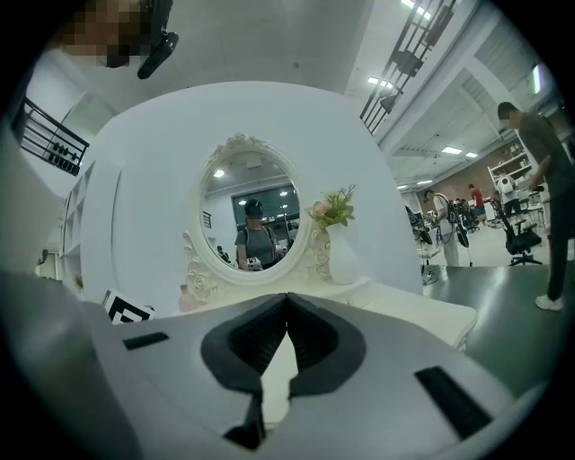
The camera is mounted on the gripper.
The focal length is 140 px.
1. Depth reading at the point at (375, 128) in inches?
Roughly 90.7 inches.
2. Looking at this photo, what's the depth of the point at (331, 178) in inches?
Looks like 23.4 inches.
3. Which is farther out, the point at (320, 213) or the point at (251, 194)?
The point at (251, 194) is further.
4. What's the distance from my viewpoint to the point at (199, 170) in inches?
The point at (199, 170) sits about 22.8 inches away.
